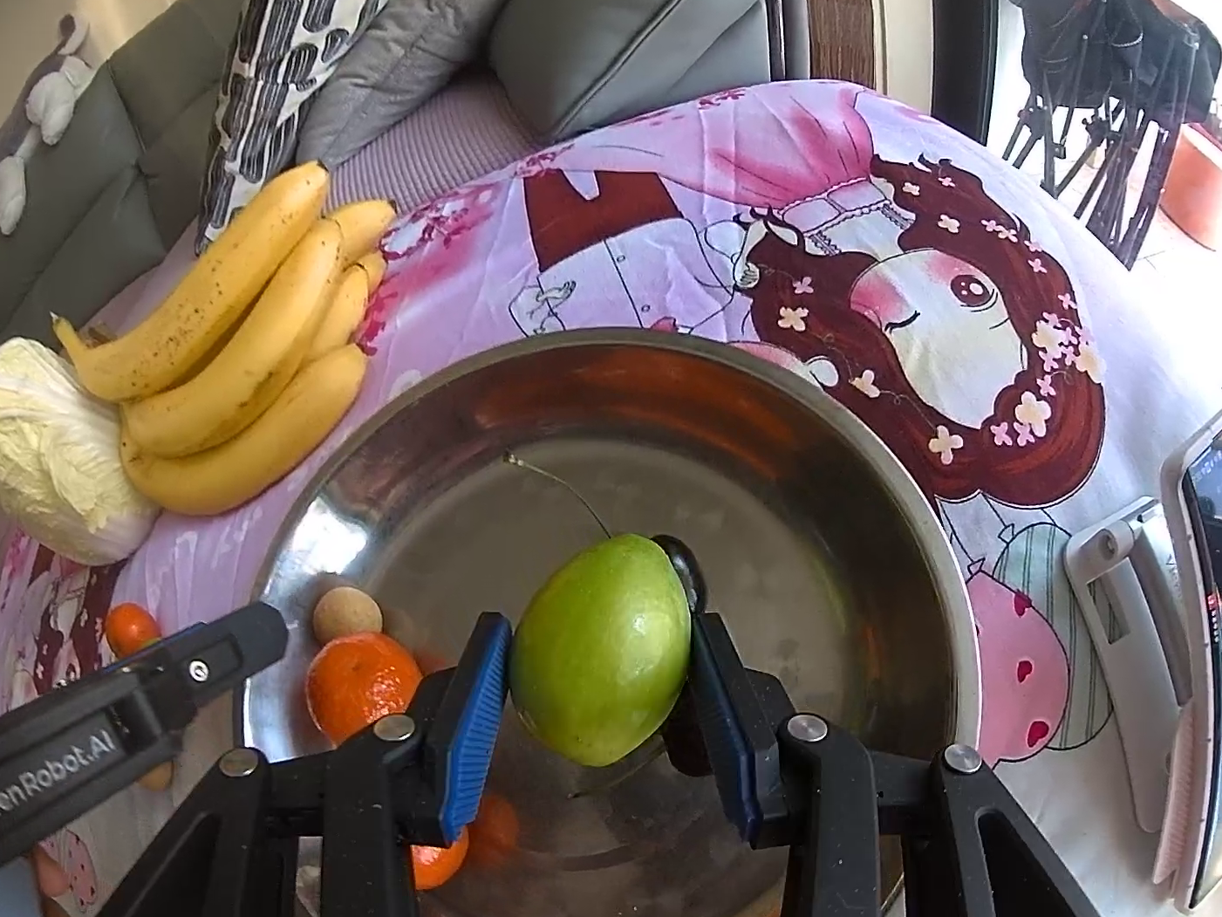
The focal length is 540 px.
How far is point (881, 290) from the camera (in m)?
0.189
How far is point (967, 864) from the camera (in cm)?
4.3
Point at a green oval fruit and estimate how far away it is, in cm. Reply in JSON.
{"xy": [600, 652], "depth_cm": 10.2}
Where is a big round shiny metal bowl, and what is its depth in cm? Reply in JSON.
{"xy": [629, 892], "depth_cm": 12.6}
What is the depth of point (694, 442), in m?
0.179
